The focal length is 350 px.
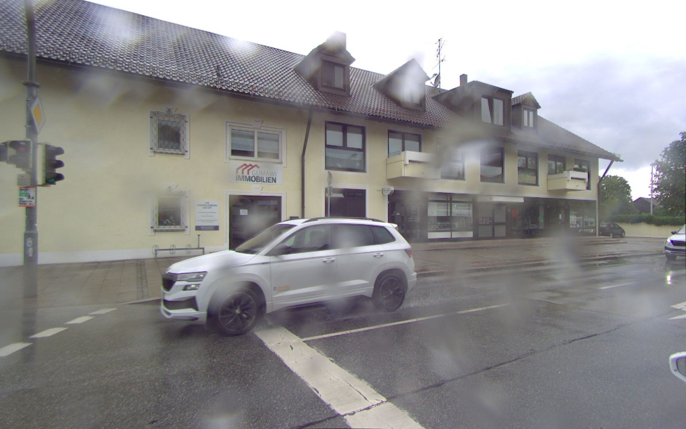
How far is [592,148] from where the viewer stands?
2574 cm

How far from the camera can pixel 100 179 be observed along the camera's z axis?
11837 mm

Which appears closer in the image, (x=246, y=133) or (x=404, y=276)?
(x=404, y=276)

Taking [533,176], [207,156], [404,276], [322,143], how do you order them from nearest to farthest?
[404,276] < [207,156] < [322,143] < [533,176]

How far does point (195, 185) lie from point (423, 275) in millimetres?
10096

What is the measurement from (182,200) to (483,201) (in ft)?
54.6

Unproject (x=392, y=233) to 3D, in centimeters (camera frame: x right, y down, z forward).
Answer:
(83, 28, 622)

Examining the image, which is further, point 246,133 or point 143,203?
point 246,133

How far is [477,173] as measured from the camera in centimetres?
2088

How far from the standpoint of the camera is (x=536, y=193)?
23.7 m

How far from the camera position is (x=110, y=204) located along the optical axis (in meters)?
12.0

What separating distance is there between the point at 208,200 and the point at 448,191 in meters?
12.7

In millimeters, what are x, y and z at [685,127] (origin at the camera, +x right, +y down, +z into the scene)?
(36244, -9226, 37540)

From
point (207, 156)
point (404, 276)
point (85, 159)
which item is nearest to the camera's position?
point (404, 276)

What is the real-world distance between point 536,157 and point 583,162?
615cm

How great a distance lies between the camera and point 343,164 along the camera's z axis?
16.5 metres

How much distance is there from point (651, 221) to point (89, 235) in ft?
145

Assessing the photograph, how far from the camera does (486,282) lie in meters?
8.43

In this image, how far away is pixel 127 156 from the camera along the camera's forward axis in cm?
1221

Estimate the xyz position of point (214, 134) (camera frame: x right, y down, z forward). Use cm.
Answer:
(-506, -309, 1365)

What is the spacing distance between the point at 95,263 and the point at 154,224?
212 cm

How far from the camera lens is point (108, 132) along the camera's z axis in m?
12.0

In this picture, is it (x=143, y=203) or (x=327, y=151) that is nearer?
(x=143, y=203)
